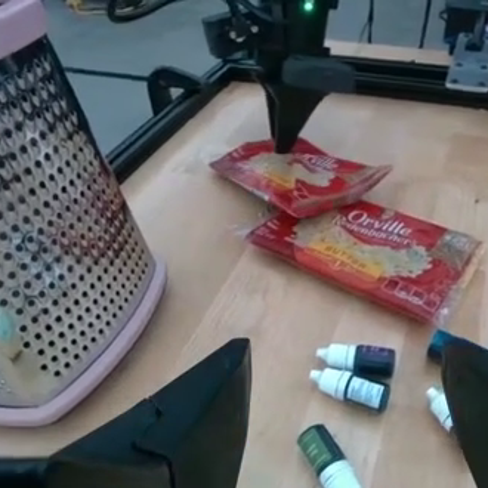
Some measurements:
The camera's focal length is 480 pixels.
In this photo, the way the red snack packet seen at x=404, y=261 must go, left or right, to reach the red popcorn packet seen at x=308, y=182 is left.
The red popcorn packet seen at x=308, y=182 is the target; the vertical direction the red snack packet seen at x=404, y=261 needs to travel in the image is up.
